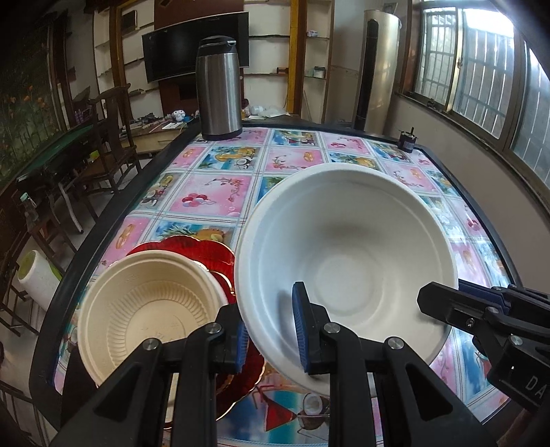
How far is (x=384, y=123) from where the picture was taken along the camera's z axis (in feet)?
5.737

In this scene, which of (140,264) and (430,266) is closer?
(430,266)

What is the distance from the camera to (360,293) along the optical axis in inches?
5.30

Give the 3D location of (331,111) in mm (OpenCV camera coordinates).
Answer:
(656, -1358, 2018)

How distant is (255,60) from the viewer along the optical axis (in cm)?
171.2

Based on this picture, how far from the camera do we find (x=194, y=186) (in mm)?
379

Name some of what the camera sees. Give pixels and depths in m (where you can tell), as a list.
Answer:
- cream ribbed bowl [151, 309]: 0.182 m
- small dark jar [407, 141]: 0.543 m
- fruit-patterned tablecloth [213, 192]: 0.367 m
- large white bowl [347, 268]: 0.142 m
- steel flask [218, 89]: 0.458 m
- pale roll [37, 278]

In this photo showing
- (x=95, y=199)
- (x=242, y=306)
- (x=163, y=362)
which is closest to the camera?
(x=163, y=362)

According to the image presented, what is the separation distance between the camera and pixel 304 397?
6.09 inches

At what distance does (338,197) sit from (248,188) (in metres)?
0.267

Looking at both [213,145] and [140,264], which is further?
[213,145]

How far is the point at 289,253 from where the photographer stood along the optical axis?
0.414 ft

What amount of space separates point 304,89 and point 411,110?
1.145m

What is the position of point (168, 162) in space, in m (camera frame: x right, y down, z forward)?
(-0.255, -0.175, 0.456)

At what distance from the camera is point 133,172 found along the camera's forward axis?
173.8 centimetres

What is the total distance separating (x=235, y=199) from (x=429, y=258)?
305 mm

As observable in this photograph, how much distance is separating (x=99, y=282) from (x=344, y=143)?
0.629 metres

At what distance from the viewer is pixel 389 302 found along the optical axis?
12.7cm
